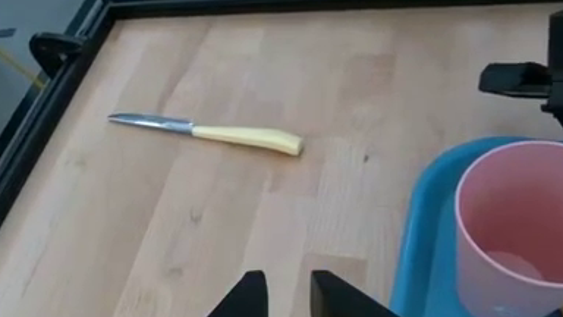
- Coming at the cup from the side nearest the gripper: is that from the right or left in the image?
- left
- Which side edge of the image, left or right, would the cup reach if pushed sideways along the longest route out?
- left
